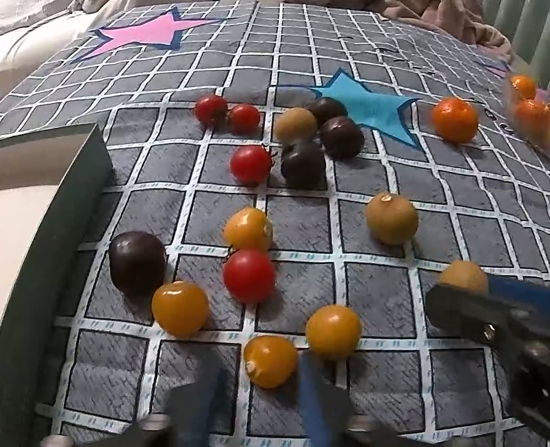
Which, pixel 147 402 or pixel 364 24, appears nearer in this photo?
pixel 147 402

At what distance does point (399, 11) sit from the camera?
723 mm

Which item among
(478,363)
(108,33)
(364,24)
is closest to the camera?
(478,363)

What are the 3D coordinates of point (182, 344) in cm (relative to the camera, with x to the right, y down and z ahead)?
(-3.8, 4.9, 12.4)

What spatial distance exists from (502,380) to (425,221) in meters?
0.098

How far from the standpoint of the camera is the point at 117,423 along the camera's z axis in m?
0.099

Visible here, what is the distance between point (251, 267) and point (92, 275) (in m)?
0.079

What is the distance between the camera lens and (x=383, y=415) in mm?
109

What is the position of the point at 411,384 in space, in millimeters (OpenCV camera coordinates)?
(59, 65, 118)

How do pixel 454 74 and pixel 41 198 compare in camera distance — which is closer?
pixel 41 198

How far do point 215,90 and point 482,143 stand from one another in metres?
0.229

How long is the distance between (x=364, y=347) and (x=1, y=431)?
153mm

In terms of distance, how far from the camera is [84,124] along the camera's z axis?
6.57 inches

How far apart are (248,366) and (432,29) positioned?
93.5cm

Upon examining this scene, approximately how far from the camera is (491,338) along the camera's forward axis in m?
0.087

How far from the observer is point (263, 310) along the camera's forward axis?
136 mm

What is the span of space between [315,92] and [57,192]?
0.635 feet

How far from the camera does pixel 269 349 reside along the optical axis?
111 mm

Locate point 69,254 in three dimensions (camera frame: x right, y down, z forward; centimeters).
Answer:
(-10.2, 1.2, 14.1)

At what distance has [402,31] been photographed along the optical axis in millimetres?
446

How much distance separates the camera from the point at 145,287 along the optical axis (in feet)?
0.437

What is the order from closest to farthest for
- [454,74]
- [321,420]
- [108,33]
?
1. [321,420]
2. [454,74]
3. [108,33]

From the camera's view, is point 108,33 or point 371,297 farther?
point 108,33
